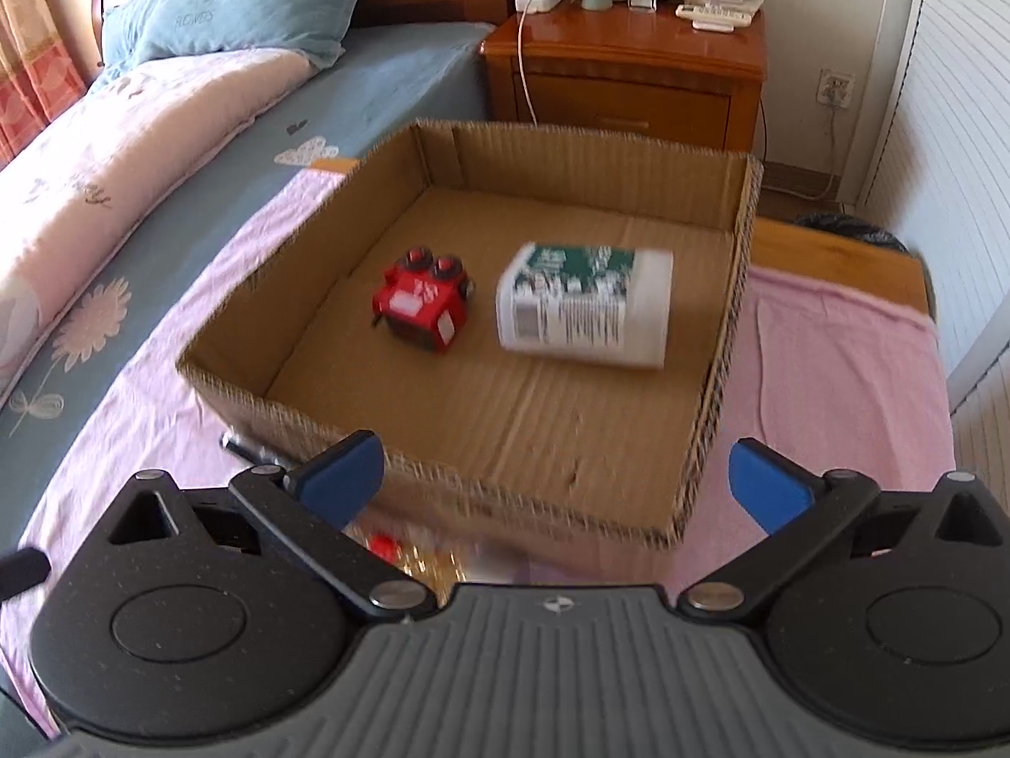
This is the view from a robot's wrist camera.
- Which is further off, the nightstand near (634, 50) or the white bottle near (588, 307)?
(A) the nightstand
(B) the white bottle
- (A)
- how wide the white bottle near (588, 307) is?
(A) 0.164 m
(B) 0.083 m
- (B)
